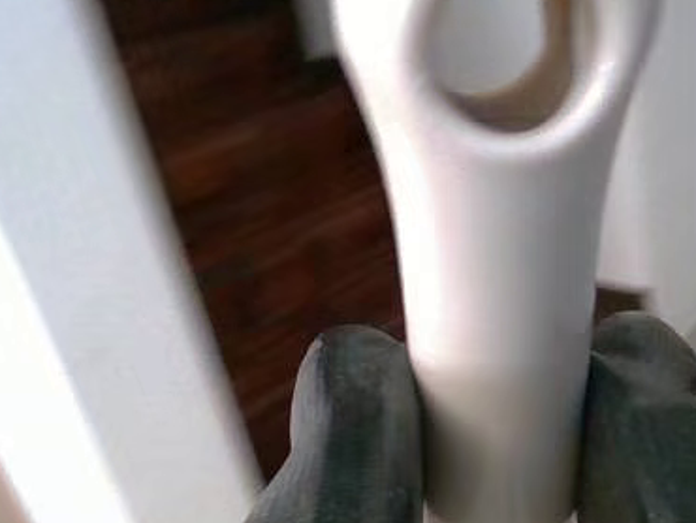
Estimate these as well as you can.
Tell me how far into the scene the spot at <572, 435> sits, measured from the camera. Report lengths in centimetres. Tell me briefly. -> The spot at <572, 435> appears at a camera distance of 8.1 cm.
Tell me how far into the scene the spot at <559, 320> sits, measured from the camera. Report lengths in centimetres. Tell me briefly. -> The spot at <559, 320> appears at a camera distance of 7.3 cm.
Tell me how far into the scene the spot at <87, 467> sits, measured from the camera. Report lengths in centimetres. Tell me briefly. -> The spot at <87, 467> appears at a camera distance of 71.0 cm.
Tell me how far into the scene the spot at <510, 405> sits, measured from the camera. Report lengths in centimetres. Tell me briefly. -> The spot at <510, 405> appears at a camera distance of 7.7 cm.
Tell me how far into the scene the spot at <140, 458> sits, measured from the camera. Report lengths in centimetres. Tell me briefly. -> The spot at <140, 458> appears at a camera distance of 72.3 cm.
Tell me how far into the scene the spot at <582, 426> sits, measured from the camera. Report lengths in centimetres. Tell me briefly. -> The spot at <582, 426> appears at a camera distance of 8.1 cm.
